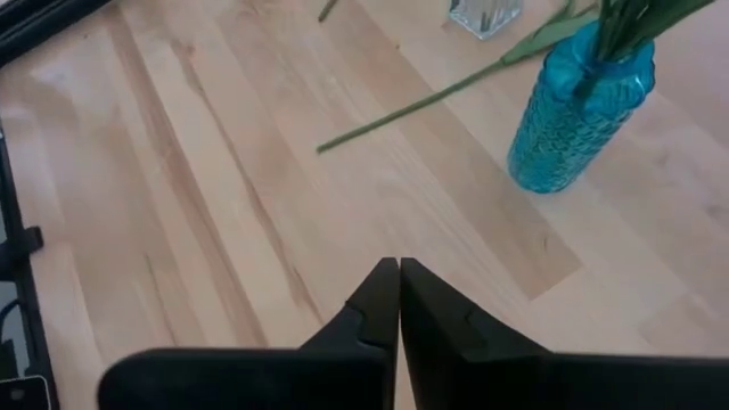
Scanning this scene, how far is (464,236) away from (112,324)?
31.5 cm

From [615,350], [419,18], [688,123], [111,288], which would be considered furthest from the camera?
[419,18]

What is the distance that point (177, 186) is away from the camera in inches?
14.06

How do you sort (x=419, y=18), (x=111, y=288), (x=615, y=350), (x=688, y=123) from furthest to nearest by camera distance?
(x=419, y=18) → (x=111, y=288) → (x=688, y=123) → (x=615, y=350)

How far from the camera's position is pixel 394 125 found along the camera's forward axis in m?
0.335

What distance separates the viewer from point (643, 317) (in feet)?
0.830

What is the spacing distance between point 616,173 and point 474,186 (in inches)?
4.30

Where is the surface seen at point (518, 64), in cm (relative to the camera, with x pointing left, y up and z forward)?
(-13.8, 13.0, 33.2)

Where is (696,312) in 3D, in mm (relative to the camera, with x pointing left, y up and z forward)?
(-225, -71, 248)

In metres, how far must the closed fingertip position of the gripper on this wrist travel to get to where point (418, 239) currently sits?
0.192

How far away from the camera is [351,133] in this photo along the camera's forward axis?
340 millimetres

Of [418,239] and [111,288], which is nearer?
[418,239]

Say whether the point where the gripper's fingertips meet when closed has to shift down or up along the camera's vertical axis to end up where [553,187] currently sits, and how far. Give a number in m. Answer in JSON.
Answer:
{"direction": "up", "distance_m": 0.034}

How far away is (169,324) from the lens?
1.030ft

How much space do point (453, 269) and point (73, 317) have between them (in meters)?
0.343

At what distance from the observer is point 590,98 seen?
0.607ft

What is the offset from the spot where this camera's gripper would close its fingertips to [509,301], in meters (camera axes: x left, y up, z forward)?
(-0.095, -0.051, 0.163)

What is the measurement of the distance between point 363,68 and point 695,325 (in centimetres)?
33.1

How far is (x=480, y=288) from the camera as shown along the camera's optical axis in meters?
0.278

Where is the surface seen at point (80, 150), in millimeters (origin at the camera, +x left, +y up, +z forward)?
(310, 61, 394)

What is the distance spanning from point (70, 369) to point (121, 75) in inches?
12.22

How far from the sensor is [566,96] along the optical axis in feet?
0.638

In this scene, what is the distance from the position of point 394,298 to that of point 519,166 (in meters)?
0.235

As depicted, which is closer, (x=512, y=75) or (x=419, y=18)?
(x=512, y=75)

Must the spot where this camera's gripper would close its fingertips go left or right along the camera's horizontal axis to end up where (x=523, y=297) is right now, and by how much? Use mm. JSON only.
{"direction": "right", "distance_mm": 105}

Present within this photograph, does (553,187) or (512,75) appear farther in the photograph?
(512,75)

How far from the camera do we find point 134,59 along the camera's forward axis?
0.423m
